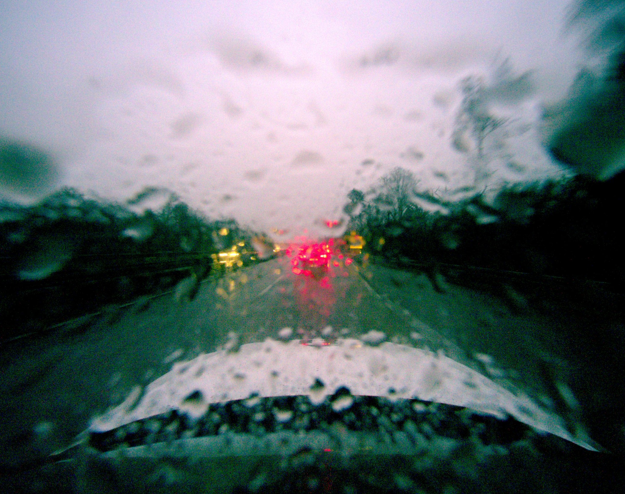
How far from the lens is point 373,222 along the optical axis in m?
44.3

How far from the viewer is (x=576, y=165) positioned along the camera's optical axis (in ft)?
34.6

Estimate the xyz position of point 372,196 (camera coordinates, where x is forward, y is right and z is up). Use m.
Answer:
(43.61, 11.03, 9.04)

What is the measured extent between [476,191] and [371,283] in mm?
22949

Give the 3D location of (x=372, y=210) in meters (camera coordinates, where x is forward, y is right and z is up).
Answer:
(44.08, 11.05, 6.54)

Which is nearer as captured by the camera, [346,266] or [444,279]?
[444,279]

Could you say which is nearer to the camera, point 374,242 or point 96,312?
point 96,312

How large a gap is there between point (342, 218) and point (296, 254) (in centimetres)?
3195

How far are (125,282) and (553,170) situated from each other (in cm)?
1799

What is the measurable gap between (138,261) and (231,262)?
12.1 metres

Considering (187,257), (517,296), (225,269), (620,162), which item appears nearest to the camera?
(517,296)

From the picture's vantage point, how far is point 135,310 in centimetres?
616

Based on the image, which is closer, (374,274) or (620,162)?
(620,162)

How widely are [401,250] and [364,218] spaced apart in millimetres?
15483

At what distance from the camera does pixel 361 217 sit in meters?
44.6

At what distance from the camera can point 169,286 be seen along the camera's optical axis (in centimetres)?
1040

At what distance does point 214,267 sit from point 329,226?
31932 millimetres

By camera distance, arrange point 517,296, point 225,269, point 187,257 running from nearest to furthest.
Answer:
point 517,296 → point 187,257 → point 225,269

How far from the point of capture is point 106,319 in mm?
5477

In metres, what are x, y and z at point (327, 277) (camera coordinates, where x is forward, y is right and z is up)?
(14.22, 0.90, -1.75)

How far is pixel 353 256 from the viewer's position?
45066mm

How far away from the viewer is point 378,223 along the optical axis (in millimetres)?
43985

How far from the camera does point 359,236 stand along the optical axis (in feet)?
148
